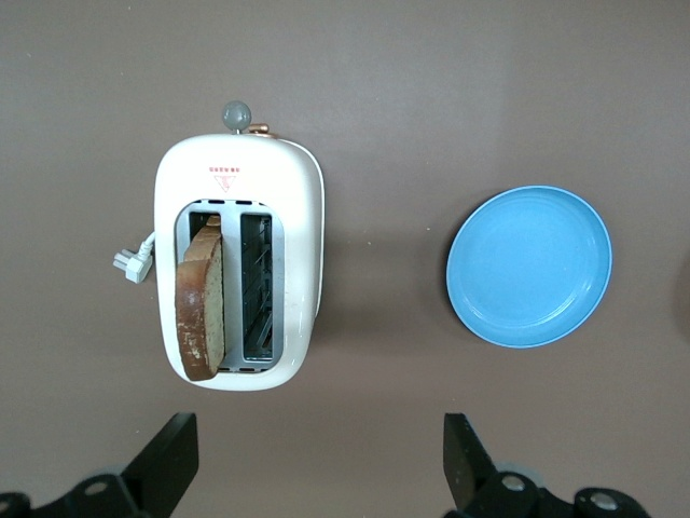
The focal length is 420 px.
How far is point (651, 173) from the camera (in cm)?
49.3
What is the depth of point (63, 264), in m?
0.504
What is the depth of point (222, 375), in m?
0.365
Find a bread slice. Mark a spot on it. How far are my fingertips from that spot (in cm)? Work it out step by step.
Where the fingertips would meet: pixel (322, 421), depth: about 16.4 cm
Bread slice: pixel (199, 270), depth: about 28.8 cm
Forward = object depth - fingertip depth = 28.8 - 16.4 = 12.4 cm
Right of the fingertips: about -9.2 cm
Down from the fingertips: about -5.8 cm
Distance = sqrt(forward^2 + right^2 + down^2) = sqrt(12.4^2 + (-9.2)^2 + (-5.8)^2) = 16.5 cm
